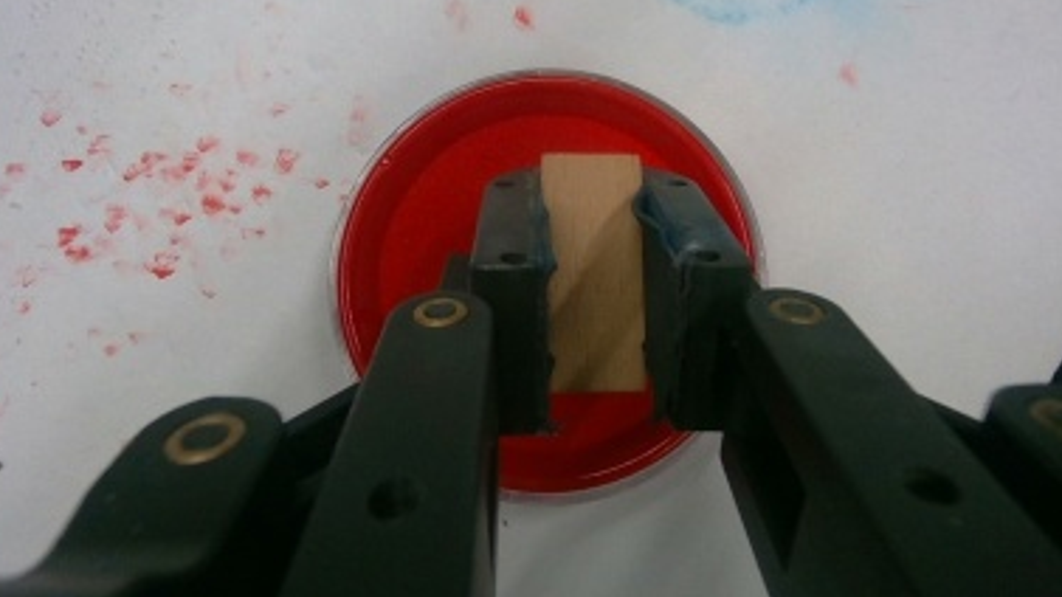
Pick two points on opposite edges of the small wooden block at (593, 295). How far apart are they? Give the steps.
Physical size: about 3.8 cm
Endpoints: (591, 155), (595, 389)
Apparent size = sqrt((595 - 591)^2 + (389 - 155)^2) = 234 px
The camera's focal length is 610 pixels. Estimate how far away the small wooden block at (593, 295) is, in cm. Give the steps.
Depth = focal length * physical size / apparent size = 610 * 3.8 / 234 = 9.9 cm
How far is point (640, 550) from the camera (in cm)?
11.8
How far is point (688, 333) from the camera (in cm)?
8.3
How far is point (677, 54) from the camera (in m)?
0.131
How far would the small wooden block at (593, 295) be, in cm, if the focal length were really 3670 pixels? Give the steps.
Depth = focal length * physical size / apparent size = 3670 * 3.8 / 234 = 59.6 cm
